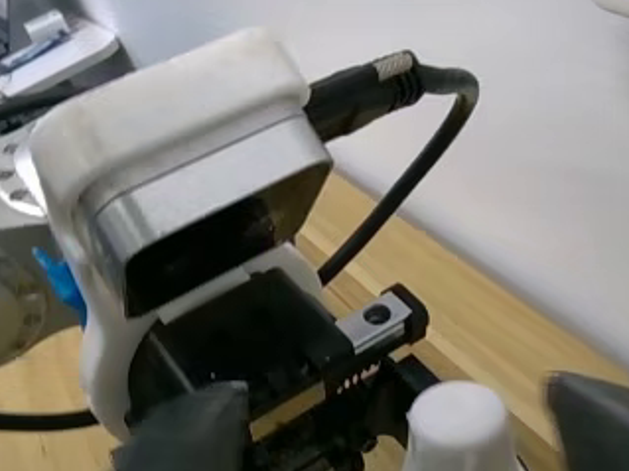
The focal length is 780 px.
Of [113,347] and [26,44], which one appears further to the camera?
[26,44]

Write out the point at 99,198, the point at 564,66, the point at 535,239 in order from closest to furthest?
the point at 99,198 → the point at 564,66 → the point at 535,239

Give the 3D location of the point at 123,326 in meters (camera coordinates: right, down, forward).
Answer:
(-0.043, 0.021, 0.172)

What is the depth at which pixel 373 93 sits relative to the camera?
6.18 inches

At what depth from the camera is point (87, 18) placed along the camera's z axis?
3.373 ft

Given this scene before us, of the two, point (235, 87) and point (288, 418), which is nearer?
point (235, 87)

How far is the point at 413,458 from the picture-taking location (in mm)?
102

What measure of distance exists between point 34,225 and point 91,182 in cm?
10.1

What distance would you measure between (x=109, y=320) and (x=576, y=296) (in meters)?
0.266

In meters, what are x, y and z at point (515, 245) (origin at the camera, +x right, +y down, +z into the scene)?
(0.106, 0.006, 0.405)

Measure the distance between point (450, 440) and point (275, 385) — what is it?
65 millimetres

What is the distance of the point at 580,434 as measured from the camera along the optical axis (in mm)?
89

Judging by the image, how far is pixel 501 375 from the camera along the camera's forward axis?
0.349m

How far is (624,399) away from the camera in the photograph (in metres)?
0.086

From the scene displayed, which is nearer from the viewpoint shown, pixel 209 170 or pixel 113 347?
pixel 209 170

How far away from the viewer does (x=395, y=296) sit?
0.174 m

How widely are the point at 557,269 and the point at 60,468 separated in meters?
0.260

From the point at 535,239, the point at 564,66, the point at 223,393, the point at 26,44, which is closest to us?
the point at 223,393

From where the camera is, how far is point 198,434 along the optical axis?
0.083 metres

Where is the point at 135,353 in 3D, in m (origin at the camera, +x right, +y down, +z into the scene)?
(-0.041, 0.027, 0.176)

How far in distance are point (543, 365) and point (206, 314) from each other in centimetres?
22.5

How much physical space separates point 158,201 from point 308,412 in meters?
0.068

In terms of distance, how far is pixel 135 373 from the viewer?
17.8 cm
